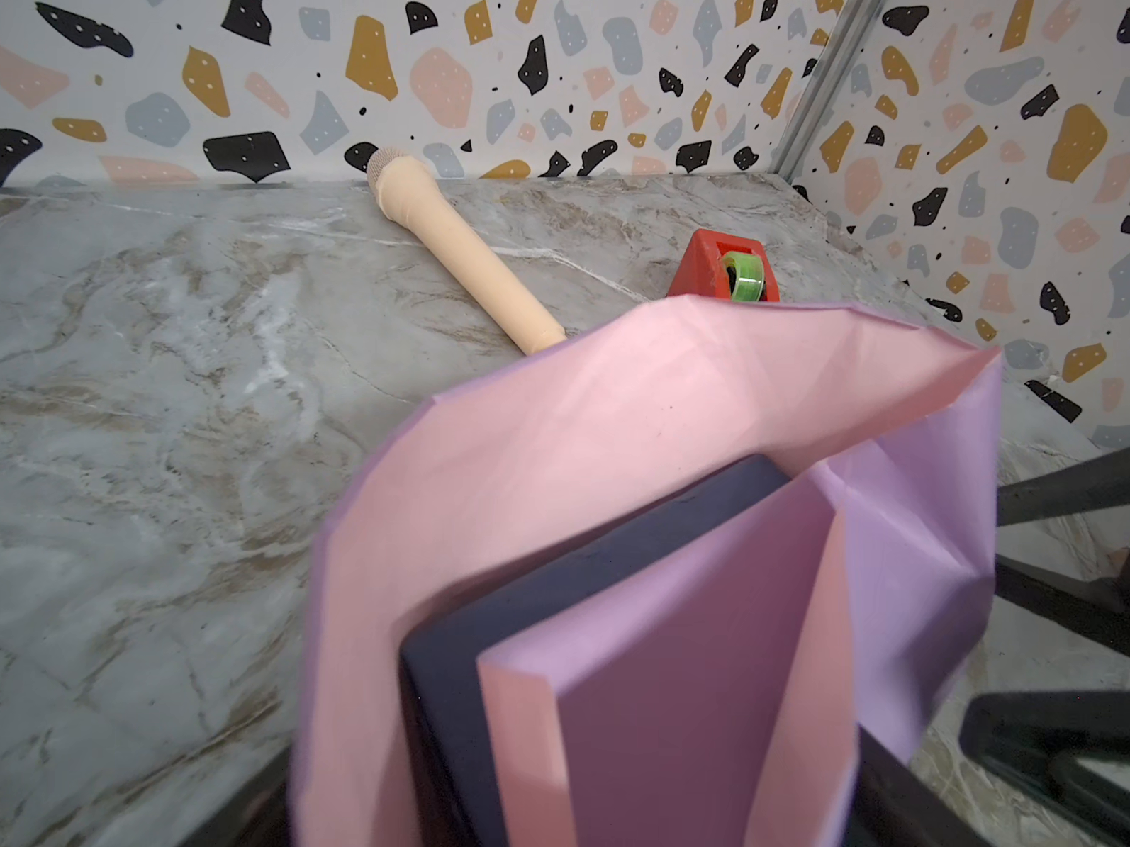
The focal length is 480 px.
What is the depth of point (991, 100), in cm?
51.4
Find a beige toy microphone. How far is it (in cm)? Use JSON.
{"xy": [404, 187], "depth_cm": 36.3}
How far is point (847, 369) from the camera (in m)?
0.131
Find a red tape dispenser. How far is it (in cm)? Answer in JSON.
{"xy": [726, 267], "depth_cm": 34.7}
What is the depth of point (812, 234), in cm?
57.7
